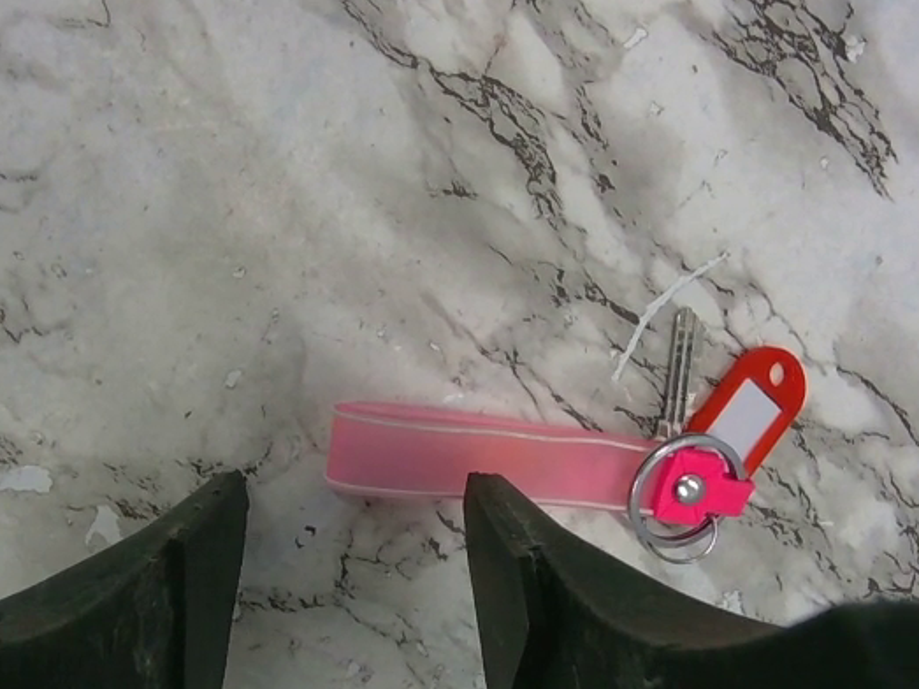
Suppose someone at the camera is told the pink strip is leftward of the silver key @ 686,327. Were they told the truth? yes
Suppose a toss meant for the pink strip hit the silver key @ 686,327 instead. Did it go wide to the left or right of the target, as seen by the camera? right
